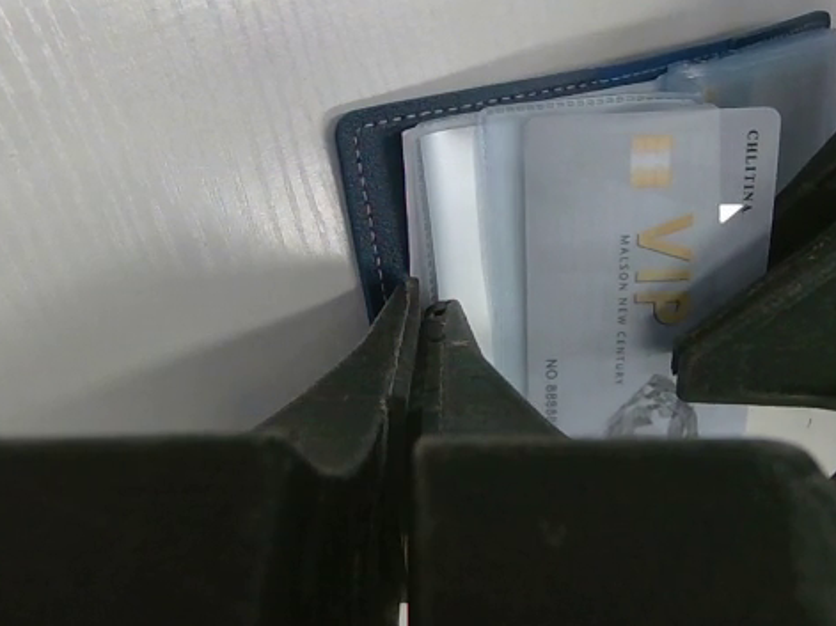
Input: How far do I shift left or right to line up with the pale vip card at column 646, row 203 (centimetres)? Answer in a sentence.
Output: The side offset from the fingertips to the pale vip card at column 646, row 203 works out to 4.5 cm to the right.
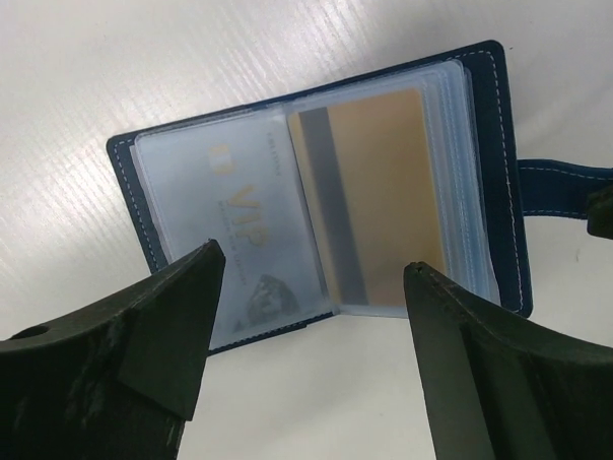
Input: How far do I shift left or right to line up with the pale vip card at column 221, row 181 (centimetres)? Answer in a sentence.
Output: The side offset from the fingertips to the pale vip card at column 221, row 181 works out to 3.7 cm to the left.
